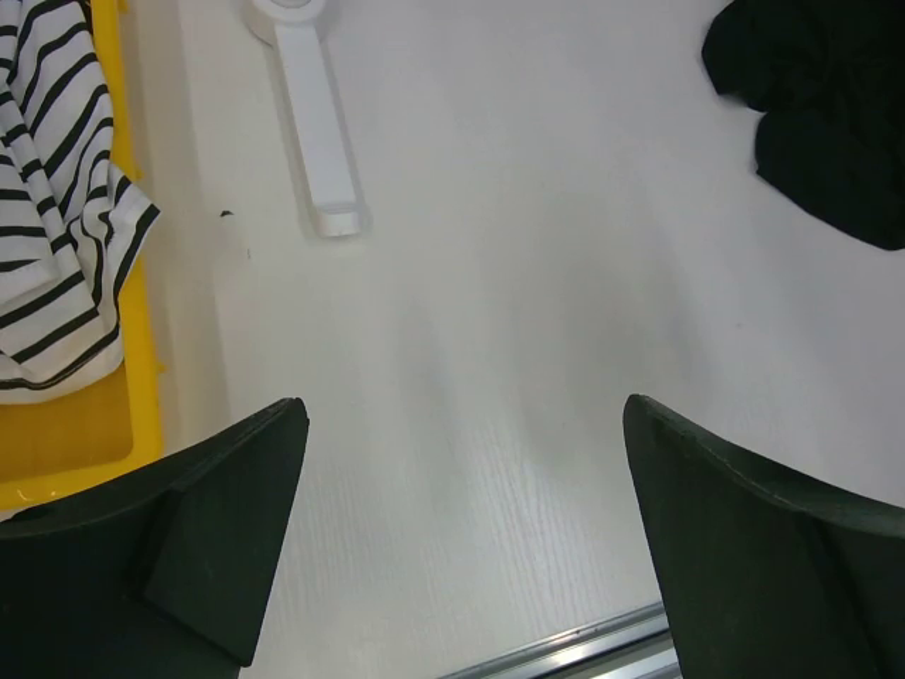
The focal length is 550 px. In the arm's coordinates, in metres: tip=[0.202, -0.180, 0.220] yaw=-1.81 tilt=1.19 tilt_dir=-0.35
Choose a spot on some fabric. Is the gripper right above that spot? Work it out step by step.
Fabric: pixel (77, 219)
Where the gripper would land: (373, 469)
Offset right in the image ≈ -0.166 m
Offset up in the image ≈ 0.117 m
Image right, in the arm's axes = (cos(yaw), sin(yaw)) = (cos(-1.81), sin(-1.81)) = (-0.237, -0.972)
Image up, in the arm's axes = (-sin(yaw), cos(yaw)) = (0.972, -0.237)
Move = offset right × image right + offset up × image up = -0.166 × (-0.237, -0.972) + 0.117 × (0.972, -0.237) = (0.153, 0.134) m
Goal = tip + move = (0.202, -0.180) + (0.153, 0.134) = (0.355, -0.046) m
Length of the move = √(0.153² + 0.134²) = 0.203 m
Lined up (within 0.02 m)? 0.203 ≥ 0.02, so no
